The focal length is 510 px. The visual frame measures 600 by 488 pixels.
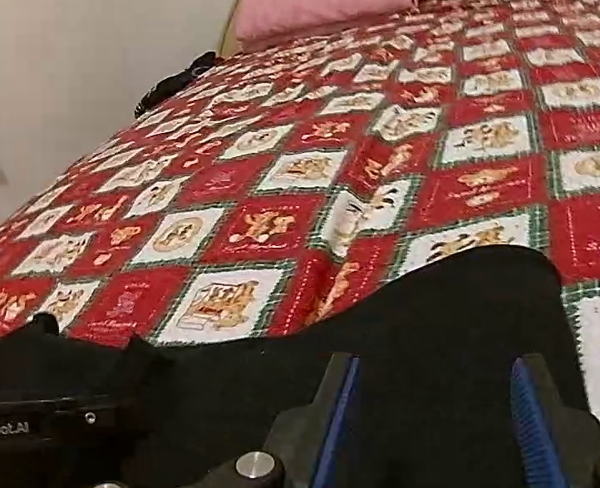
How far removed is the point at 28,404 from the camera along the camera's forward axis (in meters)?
0.166

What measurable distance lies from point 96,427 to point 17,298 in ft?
1.149

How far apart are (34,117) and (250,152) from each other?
155.6 centimetres

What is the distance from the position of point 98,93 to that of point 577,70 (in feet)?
6.487

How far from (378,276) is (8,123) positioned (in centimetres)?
180.8

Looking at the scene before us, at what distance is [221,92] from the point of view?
41.98 inches

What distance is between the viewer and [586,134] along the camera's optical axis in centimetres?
36.1

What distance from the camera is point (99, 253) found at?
1.613 feet

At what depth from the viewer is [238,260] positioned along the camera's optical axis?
380 mm

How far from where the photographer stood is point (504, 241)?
0.838ft

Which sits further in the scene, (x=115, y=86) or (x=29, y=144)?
(x=115, y=86)

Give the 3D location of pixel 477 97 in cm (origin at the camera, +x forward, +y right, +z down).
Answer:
(51.6, 18.8, -16.1)

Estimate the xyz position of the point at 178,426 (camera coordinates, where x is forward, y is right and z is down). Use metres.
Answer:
(0.219, -0.059, 0.081)

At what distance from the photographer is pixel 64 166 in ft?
6.100

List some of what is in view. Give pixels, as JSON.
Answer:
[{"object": "pants", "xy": [451, 326]}]

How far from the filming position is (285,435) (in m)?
0.092

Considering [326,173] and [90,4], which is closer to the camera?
[326,173]

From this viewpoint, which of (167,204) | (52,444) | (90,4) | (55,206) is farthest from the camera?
(90,4)
